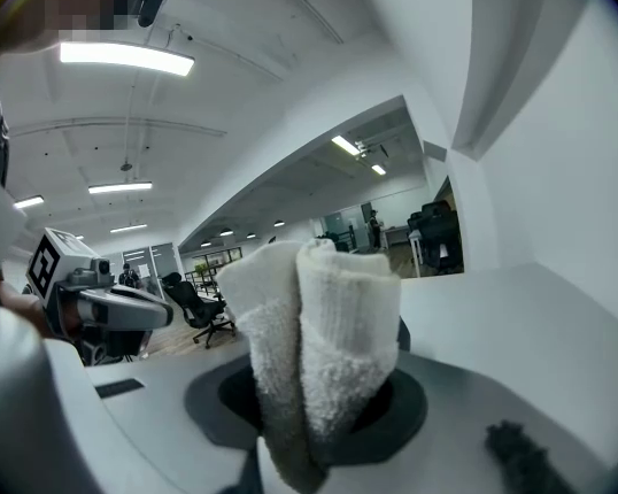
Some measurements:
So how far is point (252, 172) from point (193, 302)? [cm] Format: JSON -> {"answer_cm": 204.5}
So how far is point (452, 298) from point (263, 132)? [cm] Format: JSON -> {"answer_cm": 282.6}
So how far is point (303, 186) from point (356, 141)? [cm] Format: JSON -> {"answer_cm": 243.9}
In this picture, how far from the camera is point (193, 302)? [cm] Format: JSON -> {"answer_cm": 189.4}
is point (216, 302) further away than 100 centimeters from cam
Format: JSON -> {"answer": true}
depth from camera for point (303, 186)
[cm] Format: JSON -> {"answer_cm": 541.6}
